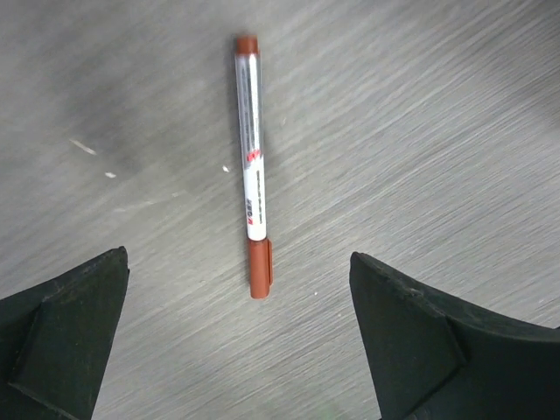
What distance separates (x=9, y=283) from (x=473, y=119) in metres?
0.265

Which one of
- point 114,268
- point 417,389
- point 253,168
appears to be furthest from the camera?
point 253,168

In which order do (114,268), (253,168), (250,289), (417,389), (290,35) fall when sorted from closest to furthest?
(417,389), (114,268), (290,35), (253,168), (250,289)

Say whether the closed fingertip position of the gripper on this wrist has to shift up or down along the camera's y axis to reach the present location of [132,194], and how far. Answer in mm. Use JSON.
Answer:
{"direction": "up", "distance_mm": 26}

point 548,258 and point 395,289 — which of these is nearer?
point 395,289

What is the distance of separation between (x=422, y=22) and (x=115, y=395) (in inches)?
11.33

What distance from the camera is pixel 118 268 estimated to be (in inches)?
5.23

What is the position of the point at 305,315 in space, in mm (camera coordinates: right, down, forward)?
(17, 71, 257)

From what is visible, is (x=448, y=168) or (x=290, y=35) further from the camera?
(x=448, y=168)

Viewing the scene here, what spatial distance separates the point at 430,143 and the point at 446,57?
4.4cm

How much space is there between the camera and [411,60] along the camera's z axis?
0.616 feet

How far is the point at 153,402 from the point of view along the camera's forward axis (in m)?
0.264

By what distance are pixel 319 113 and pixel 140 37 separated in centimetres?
8.9

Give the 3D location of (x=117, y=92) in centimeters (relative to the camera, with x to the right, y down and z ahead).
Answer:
(-7.0, -5.1, 15.8)

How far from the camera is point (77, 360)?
9.9 centimetres

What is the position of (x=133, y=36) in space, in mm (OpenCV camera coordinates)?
(-60, -71, 149)

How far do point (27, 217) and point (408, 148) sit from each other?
7.87 inches

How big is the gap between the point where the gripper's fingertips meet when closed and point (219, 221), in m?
0.059

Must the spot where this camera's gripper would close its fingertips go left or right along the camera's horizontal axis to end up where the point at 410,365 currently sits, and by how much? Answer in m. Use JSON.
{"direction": "right", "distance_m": 0.050}

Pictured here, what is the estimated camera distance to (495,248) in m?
0.271

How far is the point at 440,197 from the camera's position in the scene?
0.773 feet

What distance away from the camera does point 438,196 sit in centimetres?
23.5

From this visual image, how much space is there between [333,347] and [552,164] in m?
0.185

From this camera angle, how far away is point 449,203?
0.788ft

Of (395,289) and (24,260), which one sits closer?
(395,289)

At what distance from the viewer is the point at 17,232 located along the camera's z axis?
0.576 feet

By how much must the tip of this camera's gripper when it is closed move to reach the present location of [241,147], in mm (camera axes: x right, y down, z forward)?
(-2, -49, 36)
